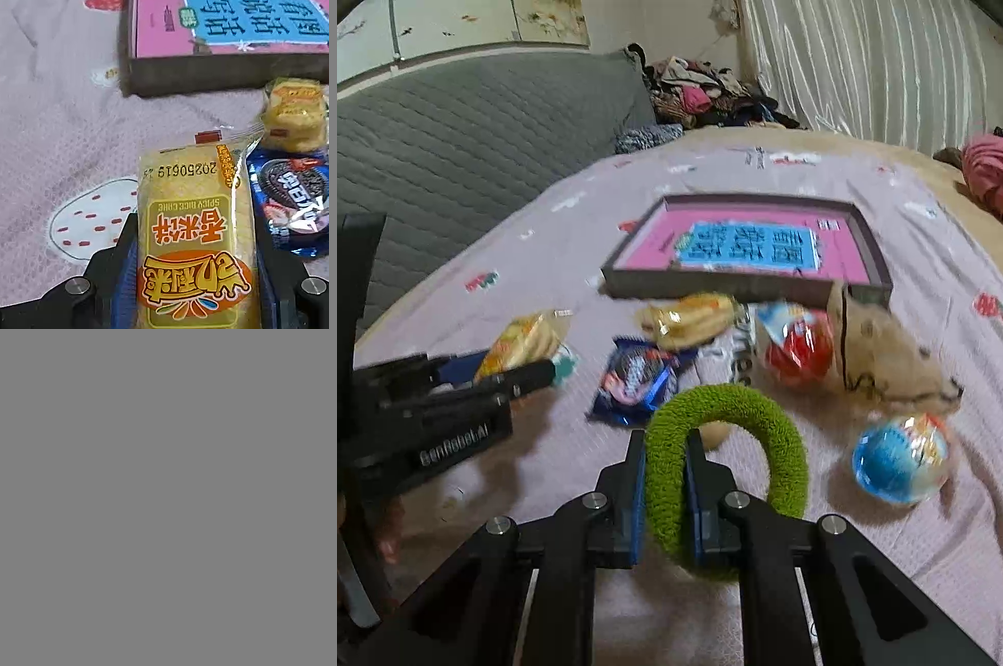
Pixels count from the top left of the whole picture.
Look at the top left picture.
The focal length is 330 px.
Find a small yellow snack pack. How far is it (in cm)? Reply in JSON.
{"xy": [295, 111], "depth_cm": 20.0}
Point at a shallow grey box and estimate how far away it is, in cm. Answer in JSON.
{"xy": [268, 74], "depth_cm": 27.1}
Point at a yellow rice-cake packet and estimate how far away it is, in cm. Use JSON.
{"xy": [193, 252], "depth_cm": 9.5}
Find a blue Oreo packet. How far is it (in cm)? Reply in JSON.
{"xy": [297, 193], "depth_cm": 17.7}
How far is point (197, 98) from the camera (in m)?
0.263
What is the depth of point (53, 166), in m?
0.202
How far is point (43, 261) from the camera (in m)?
0.157
